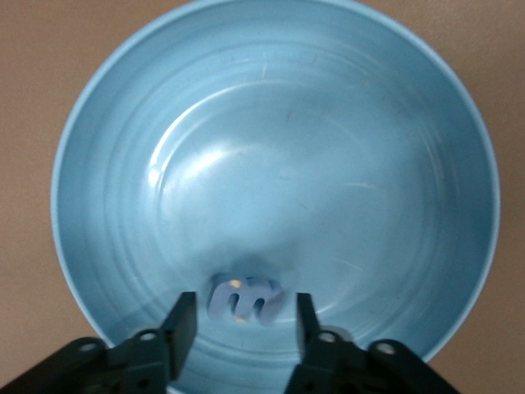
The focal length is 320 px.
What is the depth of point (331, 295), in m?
0.17
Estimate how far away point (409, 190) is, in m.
0.15
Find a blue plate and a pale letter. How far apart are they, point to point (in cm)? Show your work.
Blue plate: at (369, 163), depth ≈ 15.3 cm
Pale letter: at (243, 298), depth ≈ 16.7 cm
Difference in the image plane ≈ 9.3 cm
Depth difference = 16.7 - 15.3 = 1.4 cm
Total distance = √(difference in the image plane² + depth difference²) = √(9.3² + 1.4²) = 9.4 cm
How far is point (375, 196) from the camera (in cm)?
15.7
